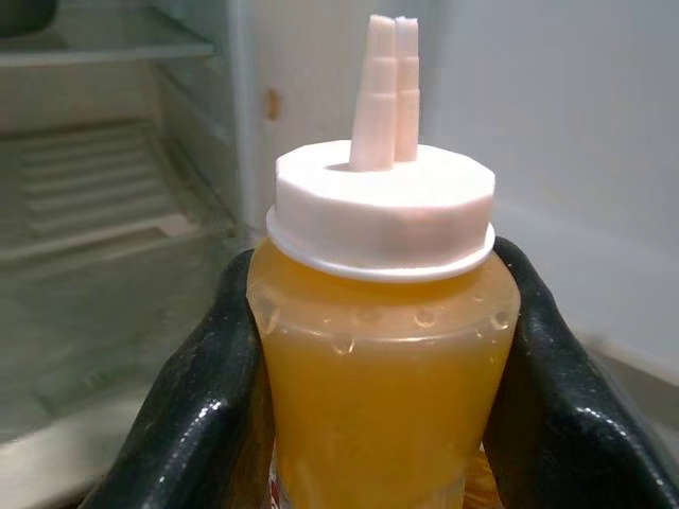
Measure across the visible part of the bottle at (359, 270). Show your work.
Physical size: about 3.8 cm
Edge pixels: (247, 289), (491, 249)
Size in pixels = sqrt((491 - 247)^2 + (289 - 249)^2) = 247 px
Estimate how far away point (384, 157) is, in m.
0.062
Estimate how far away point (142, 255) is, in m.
0.413
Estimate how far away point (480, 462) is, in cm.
7.7
